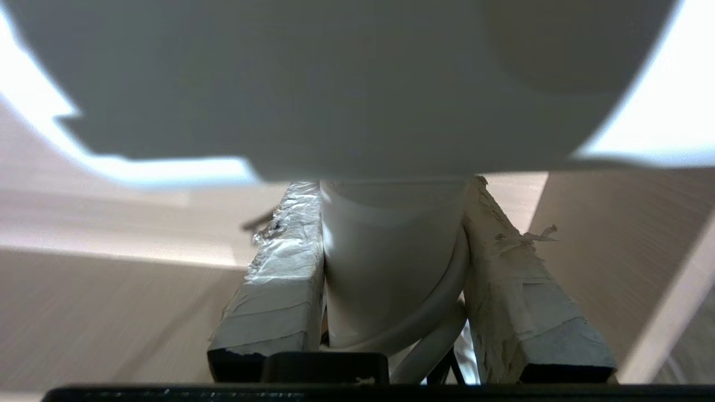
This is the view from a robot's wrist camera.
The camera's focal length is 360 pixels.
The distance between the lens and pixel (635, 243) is 17 centimetres.
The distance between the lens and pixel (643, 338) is 16 centimetres.
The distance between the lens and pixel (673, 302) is 15 centimetres.
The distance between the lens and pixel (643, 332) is 16 centimetres.
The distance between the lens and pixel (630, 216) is 17 centimetres.
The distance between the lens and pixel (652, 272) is 16 centimetres.
